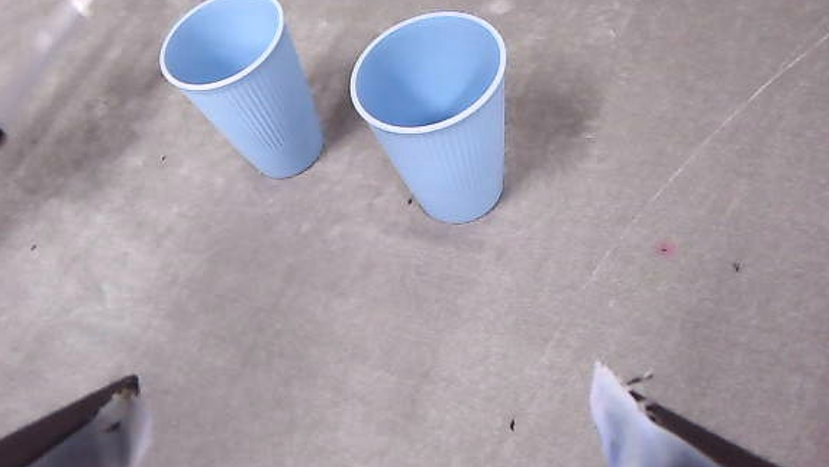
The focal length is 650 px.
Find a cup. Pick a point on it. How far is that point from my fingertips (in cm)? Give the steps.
Where the fingertips would meet: pixel (376, 395), depth ≈ 13.4 cm
Cup: pixel (228, 54), depth ≈ 44.7 cm
Forward = object depth - fingertip depth = 44.7 - 13.4 = 31.3 cm
Right of the fingertips ≈ -10.1 cm
Down from the fingertips ≈ -17.2 cm
Straight-line distance = √(forward² + right² + down²) = √(31.3² + (-10.1)² + (-17.2)²) = 37.1 cm
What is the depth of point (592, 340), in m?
0.358
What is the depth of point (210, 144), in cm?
51.8
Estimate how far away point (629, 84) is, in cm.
43.0
